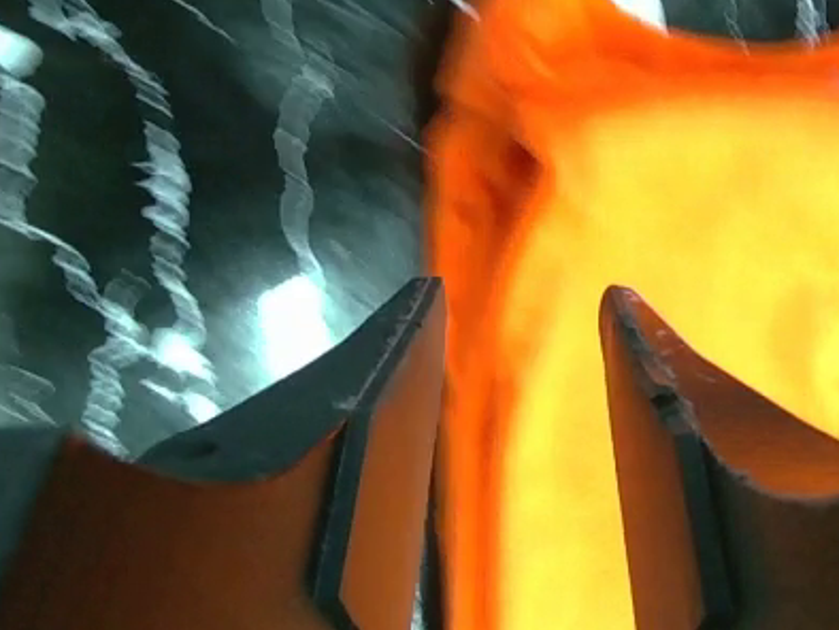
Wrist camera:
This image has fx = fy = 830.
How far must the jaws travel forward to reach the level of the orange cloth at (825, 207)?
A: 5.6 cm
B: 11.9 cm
A: 5.6 cm
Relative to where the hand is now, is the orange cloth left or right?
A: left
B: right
B: right
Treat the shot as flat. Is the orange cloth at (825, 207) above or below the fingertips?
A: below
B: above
B: above
